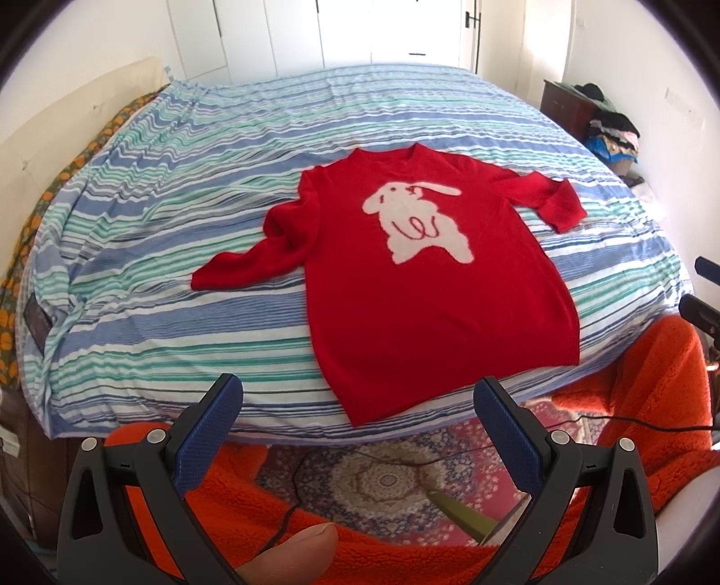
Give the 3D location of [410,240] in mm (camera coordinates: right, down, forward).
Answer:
(75, -78, 381)

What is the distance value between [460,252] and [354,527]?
2.253ft

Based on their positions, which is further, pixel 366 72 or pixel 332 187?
pixel 366 72

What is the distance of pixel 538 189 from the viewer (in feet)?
1.457

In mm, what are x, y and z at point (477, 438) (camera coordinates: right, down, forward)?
(328, 387, 634)

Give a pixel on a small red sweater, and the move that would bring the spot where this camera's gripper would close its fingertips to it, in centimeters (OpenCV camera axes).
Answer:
(431, 296), offset (8.9, -3.4, 19.3)

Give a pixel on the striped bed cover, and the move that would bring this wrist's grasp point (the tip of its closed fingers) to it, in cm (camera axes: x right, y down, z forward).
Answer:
[180, 333], offset (-24.0, 1.5, 19.1)

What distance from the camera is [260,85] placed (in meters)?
1.140

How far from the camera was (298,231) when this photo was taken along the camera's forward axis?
378 mm

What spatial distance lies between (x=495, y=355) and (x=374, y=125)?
64.4 cm

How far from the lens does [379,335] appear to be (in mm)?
302

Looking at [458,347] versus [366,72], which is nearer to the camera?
[458,347]

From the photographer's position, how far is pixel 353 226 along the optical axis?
16.09 inches

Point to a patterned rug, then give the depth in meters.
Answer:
[382,486], 0.589 meters

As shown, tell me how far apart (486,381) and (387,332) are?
20.4 cm

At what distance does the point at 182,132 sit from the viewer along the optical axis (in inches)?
29.11

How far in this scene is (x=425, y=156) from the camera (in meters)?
0.517

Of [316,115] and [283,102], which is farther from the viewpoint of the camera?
[283,102]

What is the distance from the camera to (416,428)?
0.281 metres

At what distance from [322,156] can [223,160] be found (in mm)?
282
